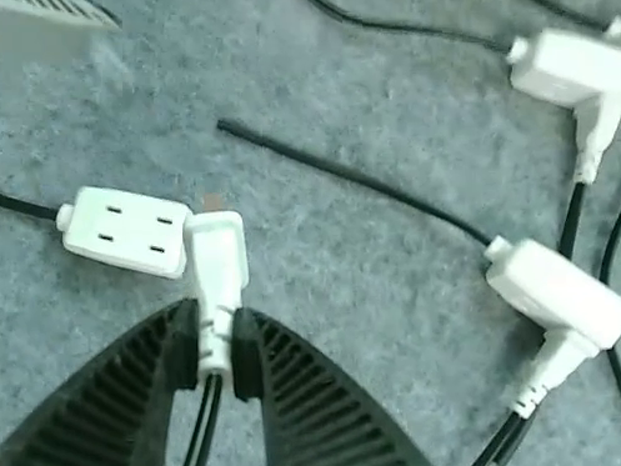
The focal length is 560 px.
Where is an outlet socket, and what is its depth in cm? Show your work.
Pixel: (124, 231)
Edges: (116, 264), (131, 192)
Apparent size = sqrt((131 - 116)**2 + (264 - 192)**2) = 74 px
Physical size ~ 3.0 cm
Depth = focal length * physical size / apparent size = 560 * 3.0 / 74 = 22.7 cm
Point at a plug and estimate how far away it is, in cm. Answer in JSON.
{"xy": [218, 247], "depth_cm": 13.1}
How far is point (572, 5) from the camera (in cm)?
28.0
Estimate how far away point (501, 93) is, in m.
0.266
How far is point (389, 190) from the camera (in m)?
0.249
